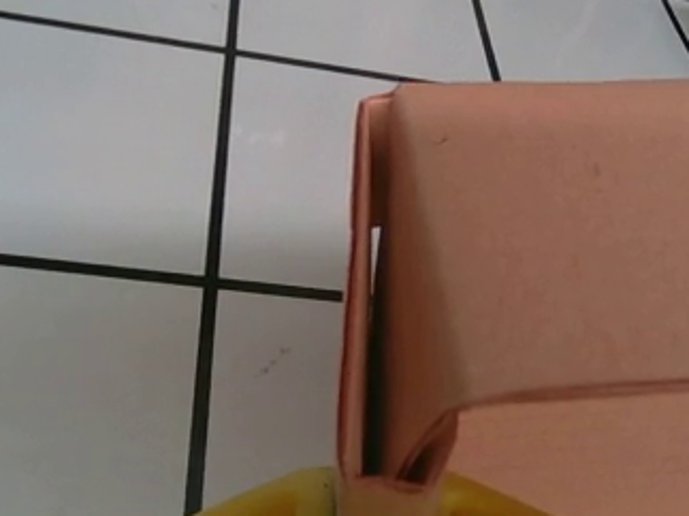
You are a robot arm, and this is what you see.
The depth of the point at (468, 203) is 7 cm.
The vector from the point at (468, 203) to the point at (562, 146) has a length of 1 cm.
Of the point at (562, 146) and the point at (282, 271), the more remote from the camera is the point at (282, 271).
The camera sees the point at (186, 90) at a depth of 27 cm.
The point at (387, 369) sits 7 cm from the camera.
